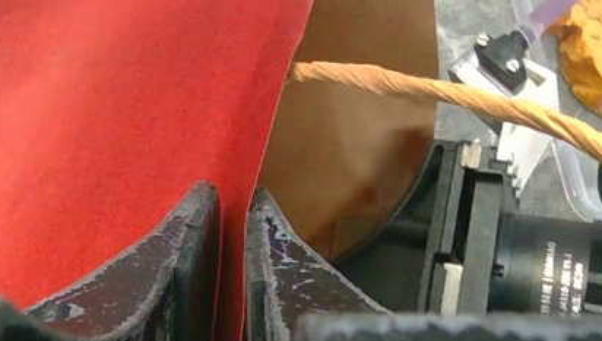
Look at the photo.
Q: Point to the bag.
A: (48, 90)
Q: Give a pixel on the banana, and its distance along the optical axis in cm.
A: I can't see the banana here.
